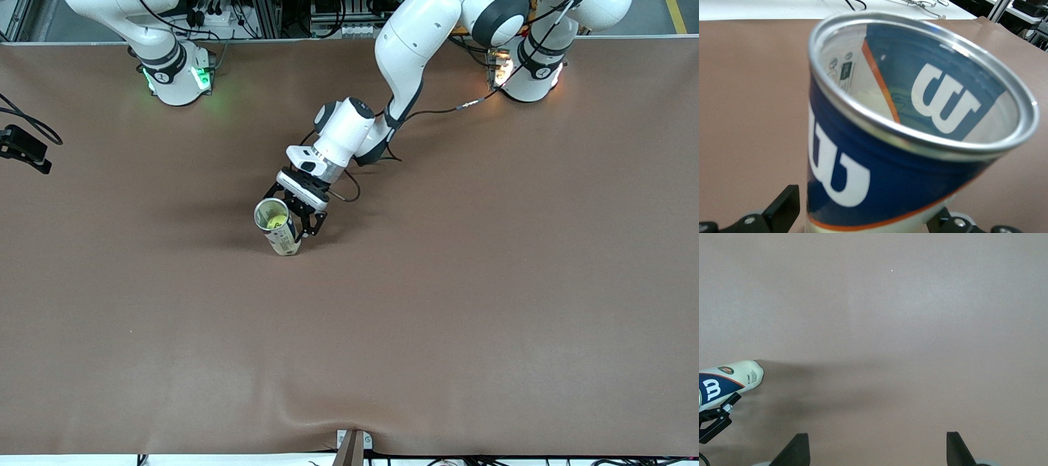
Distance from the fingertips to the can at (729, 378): 44.2 cm.
